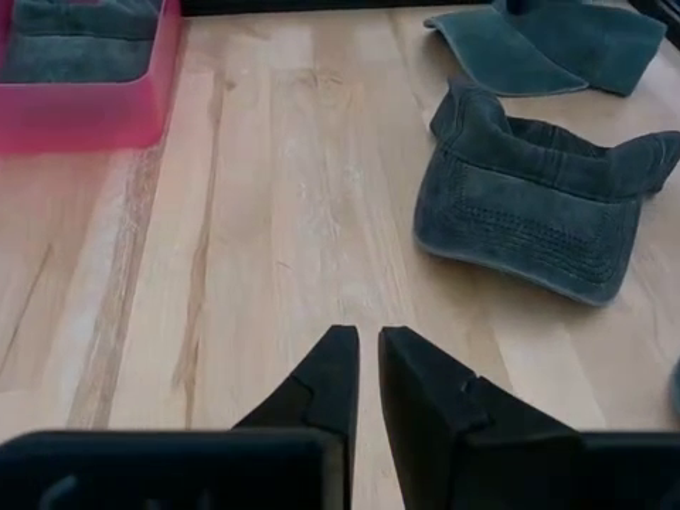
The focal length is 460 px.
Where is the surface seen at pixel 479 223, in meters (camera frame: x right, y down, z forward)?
(0.090, -0.021, 0.300)

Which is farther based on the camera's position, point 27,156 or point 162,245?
point 27,156

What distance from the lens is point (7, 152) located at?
1.277 ft

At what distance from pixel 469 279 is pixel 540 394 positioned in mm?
85

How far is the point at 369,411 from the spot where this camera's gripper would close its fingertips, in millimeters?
165

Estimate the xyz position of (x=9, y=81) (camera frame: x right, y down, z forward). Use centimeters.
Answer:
(-32.2, -16.9, 42.8)

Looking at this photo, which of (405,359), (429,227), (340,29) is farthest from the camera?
(340,29)

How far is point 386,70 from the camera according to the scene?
1.575ft

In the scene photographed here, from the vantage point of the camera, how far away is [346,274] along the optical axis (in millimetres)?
317

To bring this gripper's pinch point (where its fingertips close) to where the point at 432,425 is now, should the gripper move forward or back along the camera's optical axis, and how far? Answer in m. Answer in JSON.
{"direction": "back", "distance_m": 0.041}

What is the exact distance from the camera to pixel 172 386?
0.26 m

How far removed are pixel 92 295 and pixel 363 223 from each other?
197 mm

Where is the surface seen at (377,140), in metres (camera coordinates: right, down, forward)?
(0.033, -0.101, 0.408)

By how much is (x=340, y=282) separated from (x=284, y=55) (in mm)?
305

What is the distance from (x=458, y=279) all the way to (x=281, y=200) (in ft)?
0.48

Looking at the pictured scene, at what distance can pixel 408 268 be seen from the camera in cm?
32.2

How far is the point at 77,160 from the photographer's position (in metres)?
0.39

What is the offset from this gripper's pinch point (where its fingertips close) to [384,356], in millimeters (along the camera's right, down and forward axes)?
(3, 2, -16)

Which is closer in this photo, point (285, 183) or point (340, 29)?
point (285, 183)

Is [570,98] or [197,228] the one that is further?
[570,98]

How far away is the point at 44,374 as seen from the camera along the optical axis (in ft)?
0.88

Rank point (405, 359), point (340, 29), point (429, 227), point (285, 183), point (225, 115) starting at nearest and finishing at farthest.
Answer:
point (405, 359) < point (429, 227) < point (285, 183) < point (225, 115) < point (340, 29)

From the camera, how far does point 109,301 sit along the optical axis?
11.77 inches

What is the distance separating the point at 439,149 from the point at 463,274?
107 millimetres

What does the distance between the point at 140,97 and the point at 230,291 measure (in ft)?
0.60

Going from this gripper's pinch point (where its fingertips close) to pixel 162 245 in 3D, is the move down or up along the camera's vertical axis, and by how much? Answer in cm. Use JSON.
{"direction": "up", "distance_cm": 2.6}

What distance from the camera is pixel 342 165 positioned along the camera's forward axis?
1.271 feet
